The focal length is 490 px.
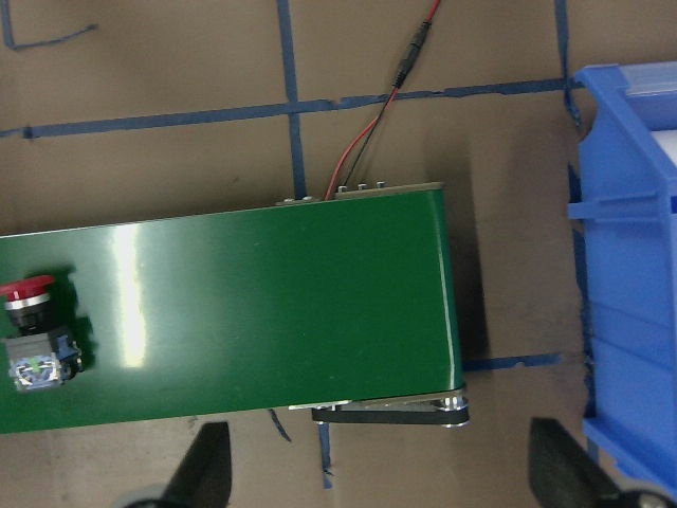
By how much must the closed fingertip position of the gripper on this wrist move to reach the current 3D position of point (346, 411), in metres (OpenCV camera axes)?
(-0.007, 0.066, 0.226)

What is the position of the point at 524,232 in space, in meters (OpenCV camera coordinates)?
(0.159, -0.019, 0.427)

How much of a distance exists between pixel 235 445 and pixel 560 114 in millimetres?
407

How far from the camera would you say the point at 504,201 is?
42.6cm

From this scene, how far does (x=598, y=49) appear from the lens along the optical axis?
417mm

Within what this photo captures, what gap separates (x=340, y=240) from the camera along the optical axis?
0.362 m

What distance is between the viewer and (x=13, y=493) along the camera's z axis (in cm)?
45.1

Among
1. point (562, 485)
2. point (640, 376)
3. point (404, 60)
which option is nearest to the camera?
point (562, 485)

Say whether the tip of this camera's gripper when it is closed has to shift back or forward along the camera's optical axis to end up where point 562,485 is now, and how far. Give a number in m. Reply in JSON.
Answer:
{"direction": "back", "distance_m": 0.037}

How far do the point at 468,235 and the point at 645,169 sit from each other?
0.148 m

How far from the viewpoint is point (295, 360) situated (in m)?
0.368

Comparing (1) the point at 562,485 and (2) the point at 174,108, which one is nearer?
(1) the point at 562,485

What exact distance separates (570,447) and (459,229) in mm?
314

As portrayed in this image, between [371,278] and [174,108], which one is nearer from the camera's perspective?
[371,278]

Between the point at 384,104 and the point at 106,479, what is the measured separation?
42.1 cm

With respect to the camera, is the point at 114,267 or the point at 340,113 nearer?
the point at 114,267

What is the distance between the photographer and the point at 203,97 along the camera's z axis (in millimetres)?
425

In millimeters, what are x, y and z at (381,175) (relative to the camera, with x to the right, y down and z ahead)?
(35, -68, 426)

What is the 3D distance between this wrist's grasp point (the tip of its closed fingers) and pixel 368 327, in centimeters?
20.6

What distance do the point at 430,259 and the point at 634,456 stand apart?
0.208 metres

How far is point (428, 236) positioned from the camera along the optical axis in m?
0.361

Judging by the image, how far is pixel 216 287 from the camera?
36.6 centimetres

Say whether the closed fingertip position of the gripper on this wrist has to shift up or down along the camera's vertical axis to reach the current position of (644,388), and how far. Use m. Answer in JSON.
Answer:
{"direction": "down", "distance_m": 0.038}

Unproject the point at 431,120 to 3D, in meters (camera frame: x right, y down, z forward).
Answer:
(0.078, -0.115, 0.423)

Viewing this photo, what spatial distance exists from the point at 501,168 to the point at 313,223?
7.02 inches

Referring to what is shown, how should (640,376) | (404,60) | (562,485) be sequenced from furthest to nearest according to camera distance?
(404,60) > (640,376) > (562,485)

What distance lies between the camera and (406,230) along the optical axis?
1.183 feet
